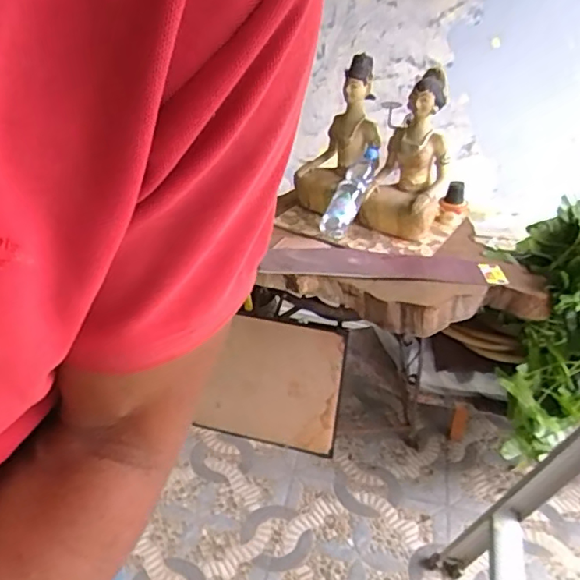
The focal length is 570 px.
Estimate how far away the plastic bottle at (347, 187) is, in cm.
139.3
